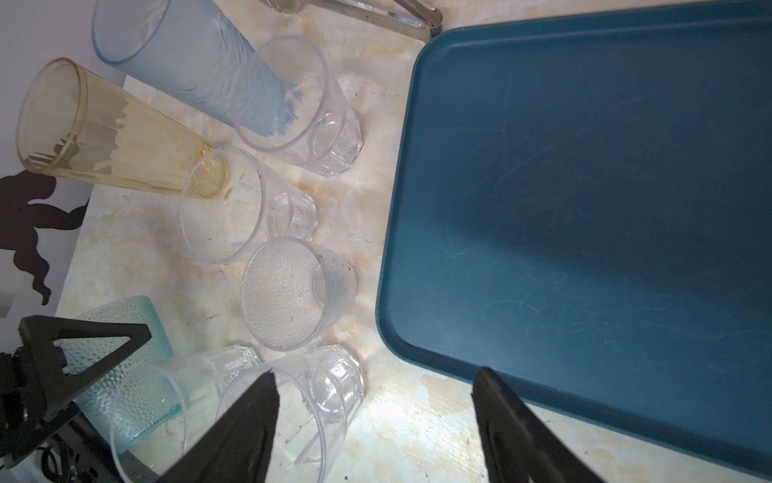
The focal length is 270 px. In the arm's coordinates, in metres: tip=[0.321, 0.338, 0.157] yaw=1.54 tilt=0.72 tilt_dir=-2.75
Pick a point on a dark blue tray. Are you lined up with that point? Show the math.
Dark blue tray: at (577, 257)
Spot straight below the gripper: (434, 329)
Gap right in the image: about 0.104 m
Gap up in the image: about 0.053 m
Image right, in the arm's axes = (cos(yaw), sin(yaw)) = (cos(1.54), sin(1.54)) = (0.031, 1.000)
Image up, in the arm's axes = (-sin(yaw), cos(yaw)) = (-1.000, 0.031)
Move = gap right * image right + gap up * image up = 0.104 * (0.031, 1.000) + 0.053 * (-1.000, 0.031) = (-0.050, 0.106) m
New position = tip + move = (0.321, 0.338) + (-0.050, 0.106) = (0.271, 0.444) m
Distance to move = sqrt((-0.050)^2 + 0.106^2) = 0.117 m
Lined up (within 0.02 m)? 0.117 >= 0.02, so no
